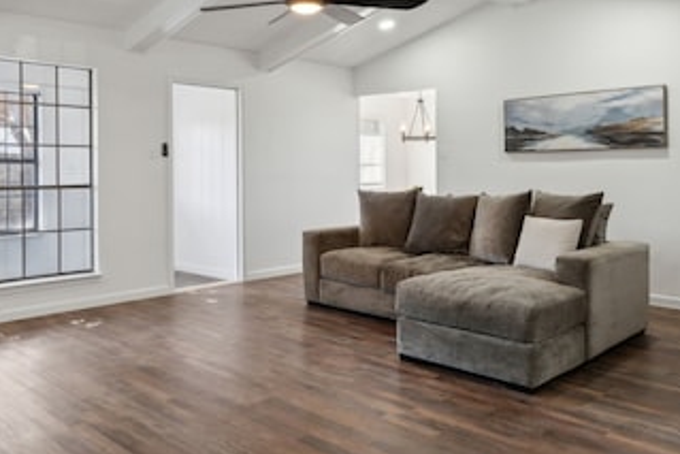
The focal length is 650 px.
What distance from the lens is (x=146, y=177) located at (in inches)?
240

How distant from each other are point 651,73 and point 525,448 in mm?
3937

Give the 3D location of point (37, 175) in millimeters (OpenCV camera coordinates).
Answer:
(-2689, -464, 5640)

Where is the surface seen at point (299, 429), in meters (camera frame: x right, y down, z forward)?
(-0.20, 0.94, 3.17)

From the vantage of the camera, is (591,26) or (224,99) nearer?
(591,26)

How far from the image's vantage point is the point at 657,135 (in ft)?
18.4

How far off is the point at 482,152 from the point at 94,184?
3840mm

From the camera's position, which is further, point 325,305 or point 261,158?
point 261,158

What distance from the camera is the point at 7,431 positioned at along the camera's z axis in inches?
123

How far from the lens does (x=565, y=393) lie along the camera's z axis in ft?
12.2

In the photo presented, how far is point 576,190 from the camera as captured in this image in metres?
6.14

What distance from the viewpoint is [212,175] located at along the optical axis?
756cm

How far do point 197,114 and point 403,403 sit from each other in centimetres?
519

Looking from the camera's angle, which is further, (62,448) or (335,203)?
(335,203)

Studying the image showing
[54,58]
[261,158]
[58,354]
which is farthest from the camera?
[261,158]

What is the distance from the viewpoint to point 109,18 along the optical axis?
18.1ft

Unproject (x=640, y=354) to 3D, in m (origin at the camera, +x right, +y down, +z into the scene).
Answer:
(1.96, 0.82, 4.41)

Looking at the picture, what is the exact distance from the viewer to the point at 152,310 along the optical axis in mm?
5719

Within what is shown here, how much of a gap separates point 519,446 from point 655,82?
3.90m

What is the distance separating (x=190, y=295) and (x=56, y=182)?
1.64m

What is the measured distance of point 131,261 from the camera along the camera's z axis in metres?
6.08

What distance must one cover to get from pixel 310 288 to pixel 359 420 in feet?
8.55

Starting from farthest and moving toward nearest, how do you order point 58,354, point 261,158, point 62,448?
1. point 261,158
2. point 58,354
3. point 62,448
